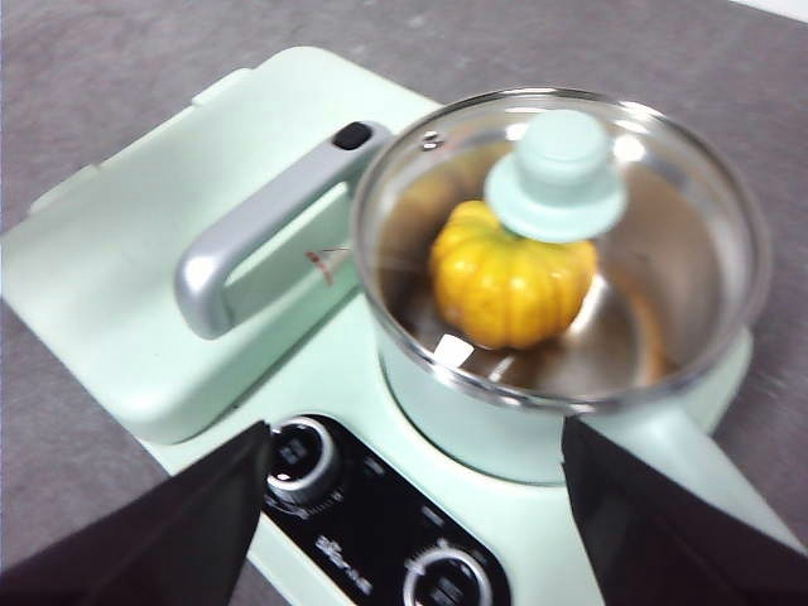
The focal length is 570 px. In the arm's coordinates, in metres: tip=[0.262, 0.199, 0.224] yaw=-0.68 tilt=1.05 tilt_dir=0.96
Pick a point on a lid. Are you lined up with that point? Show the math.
Lid: at (556, 191)
Spot straight below the gripper: (448, 579)
Error right in the picture ≈ 0.045 m
Error up in the picture ≈ 0.097 m
Picture right, in the arm's axes = (cos(yaw), sin(yaw)) = (cos(-0.68), sin(-0.68)) = (0.778, -0.629)
Picture up, in the arm's axes = (-sin(yaw), cos(yaw)) = (0.629, 0.778)
Move = error right × picture right + error up × picture up = 0.045 × (0.778, -0.629) + 0.097 × (0.629, 0.778) = (0.096, 0.047) m
New position = tip + move = (0.262, 0.199) + (0.096, 0.047) = (0.358, 0.246) m
Length of the move = √(0.096² + 0.047²) = 0.107 m
Lined up (within 0.02 m)? 0.107 ≥ 0.02, so no
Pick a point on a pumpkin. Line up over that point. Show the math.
Pumpkin: at (510, 289)
Spot straight below the gripper: (448, 579)
Error right in the picture ≈ 0.034 m
Error up in the picture ≈ 0.114 m
Picture right, in the arm's axes = (cos(yaw), sin(yaw)) = (cos(-0.68), sin(-0.68)) = (0.778, -0.629)
Picture up, in the arm's axes = (-sin(yaw), cos(yaw)) = (0.629, 0.778)
Move = error right × picture right + error up × picture up = 0.034 × (0.778, -0.629) + 0.114 × (0.629, 0.778) = (0.098, 0.067) m
New position = tip + move = (0.262, 0.199) + (0.098, 0.067) = (0.360, 0.266) m
Length of the move = √(0.098² + 0.067²) = 0.119 m
Already lined up (within 0.02 m)? 0.119 ≥ 0.02, so no
